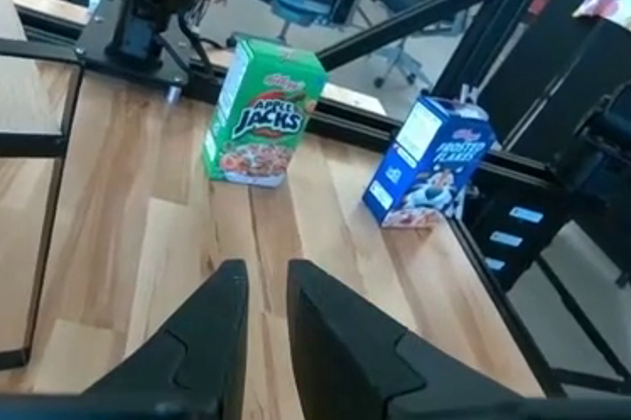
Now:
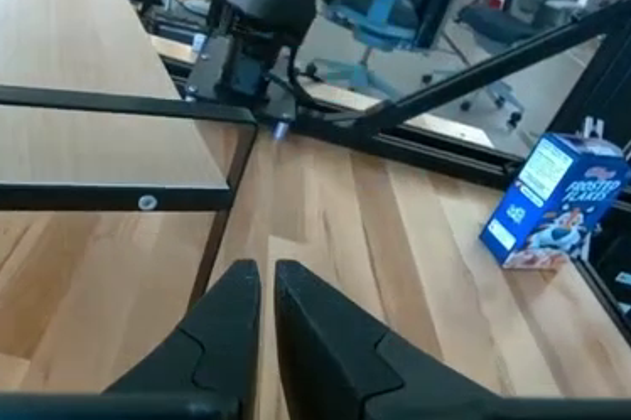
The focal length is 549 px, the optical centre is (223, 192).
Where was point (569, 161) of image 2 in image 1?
[438, 122]
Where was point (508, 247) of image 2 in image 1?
[386, 206]
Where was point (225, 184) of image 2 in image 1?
[57, 130]
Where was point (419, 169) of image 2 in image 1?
[310, 134]
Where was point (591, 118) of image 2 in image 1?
[467, 86]
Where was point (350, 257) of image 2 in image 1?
[232, 217]
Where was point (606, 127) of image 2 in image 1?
[481, 94]
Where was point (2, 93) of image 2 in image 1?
out of view
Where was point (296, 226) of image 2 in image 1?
[179, 189]
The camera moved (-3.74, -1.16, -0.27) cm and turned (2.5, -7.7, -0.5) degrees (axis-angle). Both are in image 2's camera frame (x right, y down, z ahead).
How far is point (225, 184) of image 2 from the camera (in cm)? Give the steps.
In image 1: (57, 130)
Lens distortion: small
Corrected for the turn = (57, 130) rotated by (-2.5, 7.7, 0.5) degrees = (136, 155)
Parallax in x = 136 - 225 = -89 px
Pixels from centre = 136 - 223 = -87 px
Depth = (focal length · move right - pixels from centre · move ahead) / parallax = (549 · (-3.74) - (-87) · (-0.27)) / (-89) = (-2053.26 - 23.49) / (-89) = -2076.75 / (-89) = 23.3 cm
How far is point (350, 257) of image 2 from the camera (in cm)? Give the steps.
In image 1: (232, 217)
Lens distortion: small
Corrected for the turn = (232, 217) rotated by (-2.5, 7.7, 0.5) degrees = (306, 242)
Parallax in x = 306 - 350 = -44 px
Pixels from centre = 306 - 223 = 83 px
Depth = (focal length · move right - pixels from centre · move ahead) / parallax = (549 · (-3.74) - 83 · (-0.27)) / (-44) = (-2053.26 - (-22.41)) / (-44) = -2030.85 / (-44) = 46.2 cm
